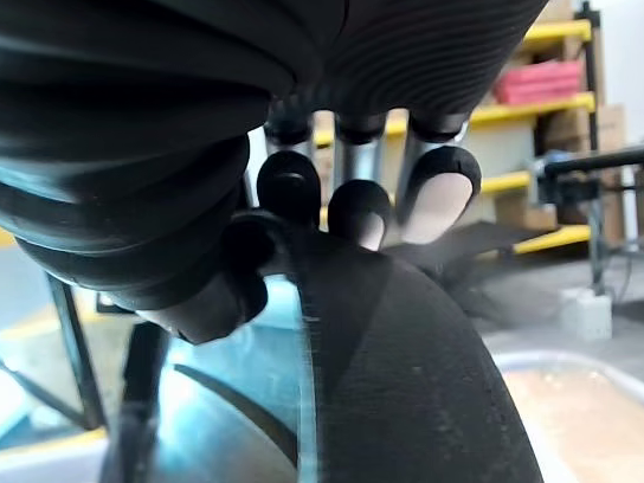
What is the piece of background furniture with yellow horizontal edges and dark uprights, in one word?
Shelf
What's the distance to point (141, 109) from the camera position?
roughly 43 mm
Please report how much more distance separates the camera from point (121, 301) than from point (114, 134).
roughly 27 mm
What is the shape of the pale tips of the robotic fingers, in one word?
Rounded
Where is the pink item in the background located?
On a yellow-edged shelf
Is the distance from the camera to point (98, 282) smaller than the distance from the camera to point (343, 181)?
yep
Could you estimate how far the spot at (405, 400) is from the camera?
roughly 55 mm
